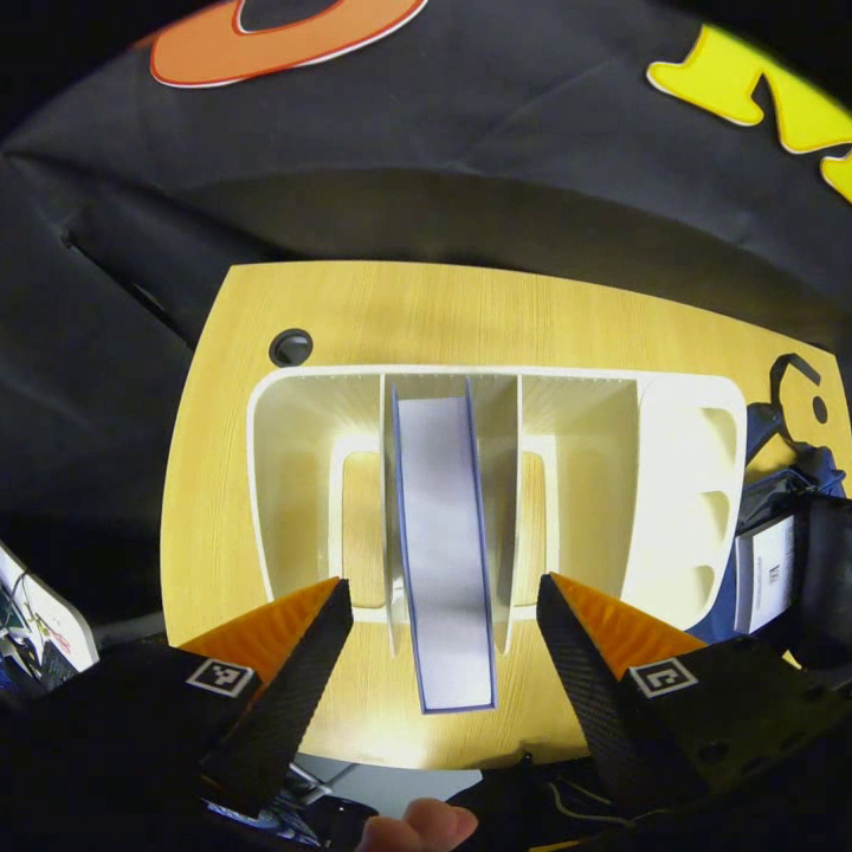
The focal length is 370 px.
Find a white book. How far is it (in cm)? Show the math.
Pixel: (433, 447)
Endpoints: (403, 554), (484, 547)
Size in the image = sqrt((484 - 403)^2 + (554 - 547)^2) = 81 px
Physical size: about 3.3 cm
Depth = focal length * physical size / size in the image = 370 * 3.3 / 81 = 15.1 cm
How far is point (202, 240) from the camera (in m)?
0.381
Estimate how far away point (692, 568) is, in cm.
23.1
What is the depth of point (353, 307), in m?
0.420
